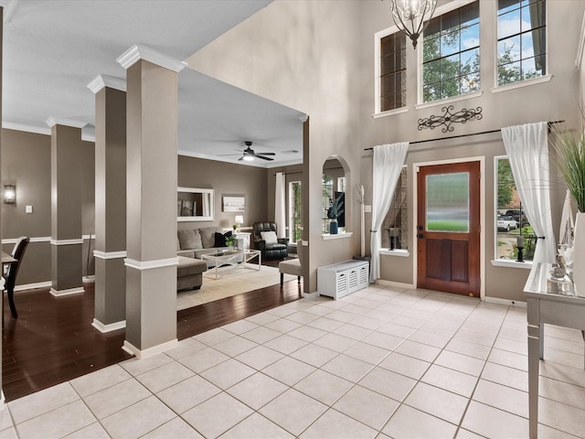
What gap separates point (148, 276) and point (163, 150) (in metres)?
1.22

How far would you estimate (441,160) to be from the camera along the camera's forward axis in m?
4.95

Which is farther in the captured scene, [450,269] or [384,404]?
[450,269]

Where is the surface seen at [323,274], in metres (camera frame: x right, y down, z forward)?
(0.49, 0.88, 4.81)

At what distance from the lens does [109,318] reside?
3467mm

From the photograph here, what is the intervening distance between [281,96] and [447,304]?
3.85 metres

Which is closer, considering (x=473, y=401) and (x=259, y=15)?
(x=473, y=401)

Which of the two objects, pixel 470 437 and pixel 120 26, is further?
pixel 120 26

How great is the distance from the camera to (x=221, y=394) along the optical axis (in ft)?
7.43

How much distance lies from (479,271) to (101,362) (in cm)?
500

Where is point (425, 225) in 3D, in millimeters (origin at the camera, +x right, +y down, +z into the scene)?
(2266, 101, 5160)

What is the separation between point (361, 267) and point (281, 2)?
4.24m

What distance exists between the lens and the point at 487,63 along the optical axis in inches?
181

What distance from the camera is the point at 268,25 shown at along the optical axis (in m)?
4.08

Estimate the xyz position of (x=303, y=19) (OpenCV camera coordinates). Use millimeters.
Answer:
(161, -3058, 4637)

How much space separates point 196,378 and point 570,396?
285 cm

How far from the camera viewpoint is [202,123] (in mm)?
5211

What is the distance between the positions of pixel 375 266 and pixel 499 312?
6.43 ft

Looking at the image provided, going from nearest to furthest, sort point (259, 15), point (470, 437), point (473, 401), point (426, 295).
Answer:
point (470, 437) < point (473, 401) < point (259, 15) < point (426, 295)

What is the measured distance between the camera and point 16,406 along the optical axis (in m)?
2.13

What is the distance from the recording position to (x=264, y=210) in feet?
32.6

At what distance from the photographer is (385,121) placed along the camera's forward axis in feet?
18.3

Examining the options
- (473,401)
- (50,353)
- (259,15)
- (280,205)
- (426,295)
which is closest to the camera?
(473,401)
